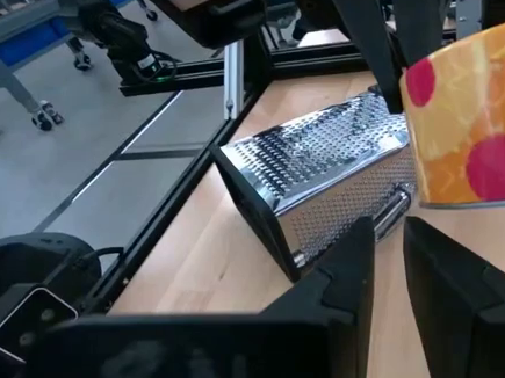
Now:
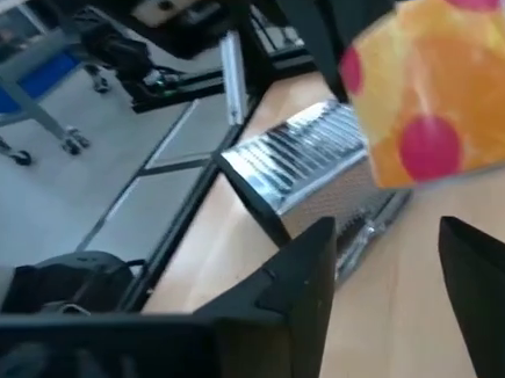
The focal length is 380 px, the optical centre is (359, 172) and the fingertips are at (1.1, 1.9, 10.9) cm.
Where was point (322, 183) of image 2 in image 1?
[322, 189]
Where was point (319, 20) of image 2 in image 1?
[381, 27]
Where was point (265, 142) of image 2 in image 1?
[266, 139]
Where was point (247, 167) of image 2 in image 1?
[246, 163]
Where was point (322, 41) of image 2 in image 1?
[381, 48]
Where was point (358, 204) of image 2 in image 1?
[354, 214]
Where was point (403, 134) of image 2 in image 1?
[474, 151]
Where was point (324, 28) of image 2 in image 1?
[385, 36]
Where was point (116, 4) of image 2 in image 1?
out of view
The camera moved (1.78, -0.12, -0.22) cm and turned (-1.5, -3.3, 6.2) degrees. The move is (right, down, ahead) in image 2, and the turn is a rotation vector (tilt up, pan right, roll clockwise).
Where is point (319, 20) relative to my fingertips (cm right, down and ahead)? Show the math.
In image 1: (381, 27)
Lens distortion: small
Corrected for the turn = (381, 27) rotated by (1.5, 3.3, -6.2) degrees = (387, 12)
Disparity in x = 387 - 319 = 68 px
Pixels from centre = 387 - 359 = 28 px
Depth = (focal length * move right - pixels from centre * move ahead) / disparity = (380 * 1.78 - 28 * (-0.22)) / 68 = (676.4 - (-6.16)) / 68 = 682.56 / 68 = 10.0 cm
Right of the camera = (x - centre x) * depth / focal length = (319 - 359) * 10.0 / 380 = -1.1 cm
Down from the camera = (y - centre y) * depth / focal length = (20 - 172) * 10.0 / 380 = -4.0 cm
From the fingertips = (right, down, depth) - fingertips = (-1.1, -4.0, 10.0) - (1.1, 1.9, 10.9) = (-2.2, -5.9, -0.9) cm
Would closing now pinch that exact spot? no
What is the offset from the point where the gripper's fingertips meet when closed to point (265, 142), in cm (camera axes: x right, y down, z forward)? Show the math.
In image 1: (266, 139)
Lens distortion: small
Corrected for the turn = (266, 139) rotated by (1.5, 3.3, -6.2) degrees = (285, 138)
Disparity in x = 285 - 265 = 20 px
Pixels from centre = 285 - 359 = -74 px
Depth = (focal length * move right - pixels from centre * move ahead) / disparity = (380 * 1.78 - (-74) * (-0.22)) / 20 = (676.4 - 16.28) / 20 = 660.12 / 20 = 33.0 cm
Right of the camera = (x - centre x) * depth / focal length = (265 - 359) * 33.0 / 380 = -8.2 cm
Down from the camera = (y - centre y) * depth / focal length = (142 - 172) * 33.0 / 380 = -2.6 cm
From the fingertips = (right, down, depth) - fingertips = (-8.2, -2.6, 33.0) - (1.1, 1.9, 10.9) = (-9.3, -4.5, 22.1) cm
Would closing now pinch that exact spot? no
